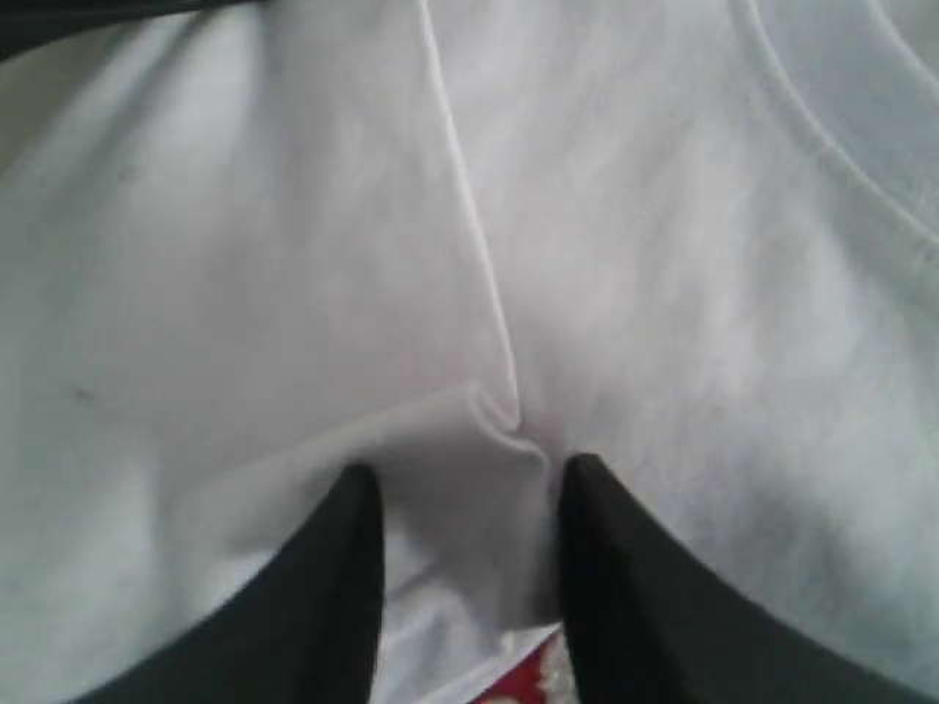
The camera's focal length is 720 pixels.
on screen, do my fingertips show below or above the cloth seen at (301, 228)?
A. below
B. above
A
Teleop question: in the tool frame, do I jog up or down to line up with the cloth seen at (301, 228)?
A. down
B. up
B
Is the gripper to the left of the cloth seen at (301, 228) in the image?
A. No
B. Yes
A
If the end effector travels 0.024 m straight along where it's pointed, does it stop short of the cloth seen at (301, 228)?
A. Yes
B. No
A
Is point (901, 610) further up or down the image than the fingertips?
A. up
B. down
B
